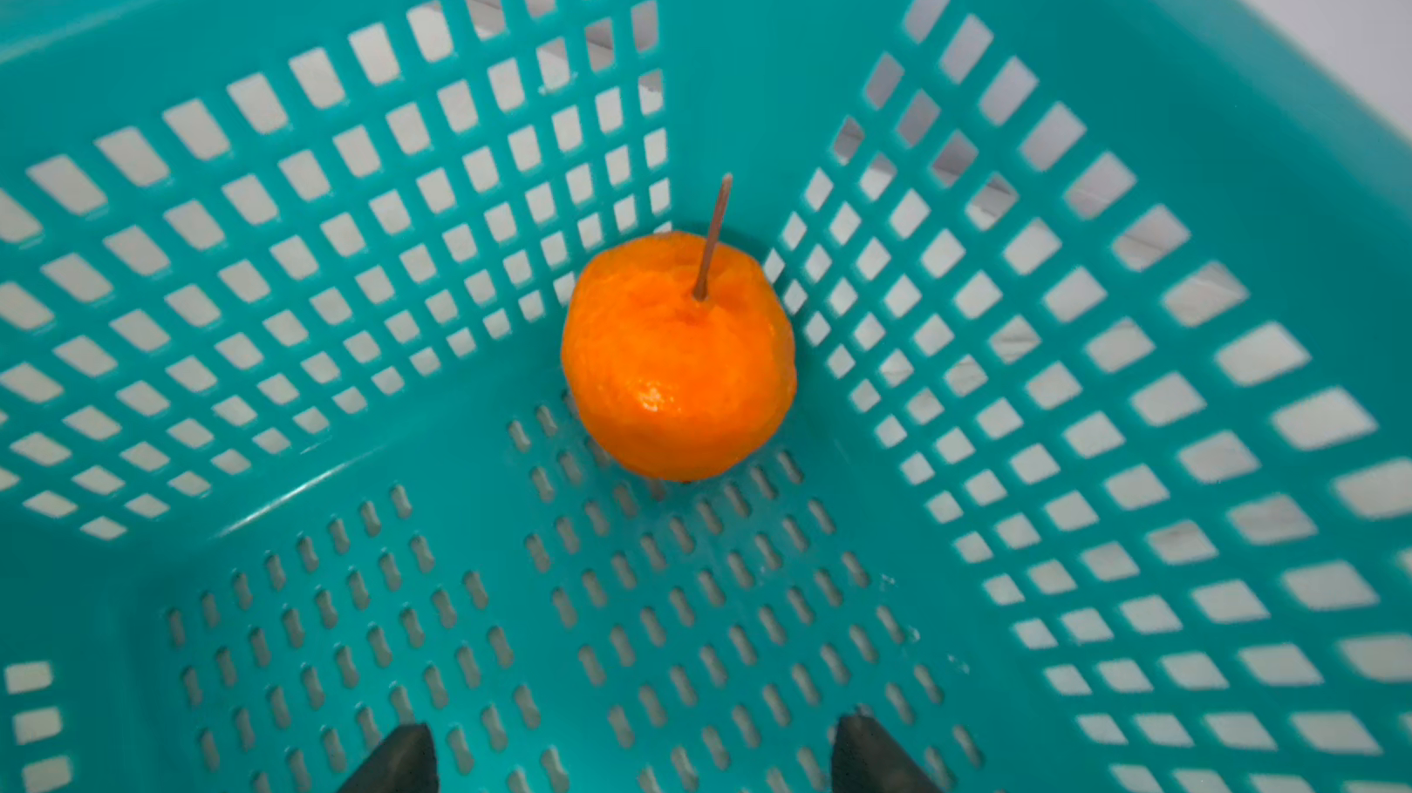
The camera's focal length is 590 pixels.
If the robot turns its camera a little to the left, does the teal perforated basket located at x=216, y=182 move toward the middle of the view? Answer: yes
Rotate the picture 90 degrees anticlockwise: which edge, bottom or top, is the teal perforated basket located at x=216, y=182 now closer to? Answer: bottom
